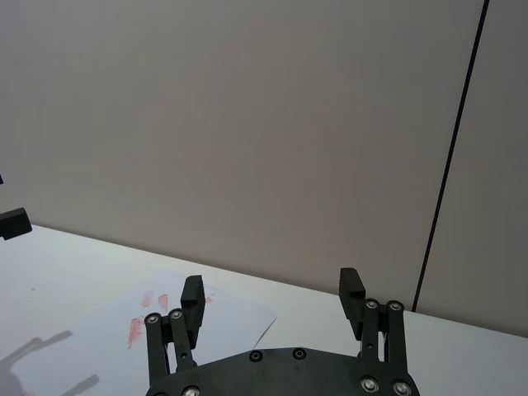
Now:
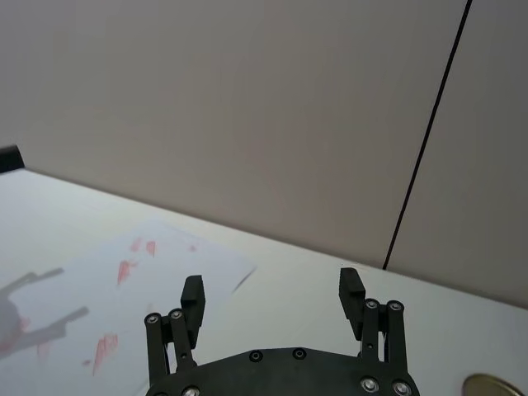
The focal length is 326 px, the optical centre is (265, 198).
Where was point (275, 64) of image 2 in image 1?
[284, 106]
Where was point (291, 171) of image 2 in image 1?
[307, 211]
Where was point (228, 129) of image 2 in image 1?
[240, 172]
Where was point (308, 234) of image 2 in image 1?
[329, 277]
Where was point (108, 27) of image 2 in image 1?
[117, 81]
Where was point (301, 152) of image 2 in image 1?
[316, 191]
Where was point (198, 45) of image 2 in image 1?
[206, 92]
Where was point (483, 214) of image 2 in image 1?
[516, 246]
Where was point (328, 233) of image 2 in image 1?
hidden
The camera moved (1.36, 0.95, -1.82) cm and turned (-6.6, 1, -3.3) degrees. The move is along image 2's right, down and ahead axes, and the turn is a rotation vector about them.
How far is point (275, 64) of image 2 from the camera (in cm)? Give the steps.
In image 1: (284, 106)
Lens distortion: small
Without the rotation = (284, 106) rotated by (6.6, -1, 3.3) degrees = (286, 65)
Parallax in x = 286 - 275 = 11 px
Pixels from centre = 286 - 265 = 21 px
Depth = (focal length * move right - pixels from centre * move ahead) / parallax = (326 * 1.36 - 21 * (-1.82)) / 11 = (443.36 - (-38.22)) / 11 = 481.58 / 11 = 43.8 cm
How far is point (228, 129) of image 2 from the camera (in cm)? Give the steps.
In image 1: (240, 172)
Lens distortion: small
Without the rotation = (240, 172) rotated by (6.6, -1, 3.3) degrees = (236, 132)
Parallax in x = 236 - 228 = 8 px, too small to triangulate
Depth: about 49.4 cm
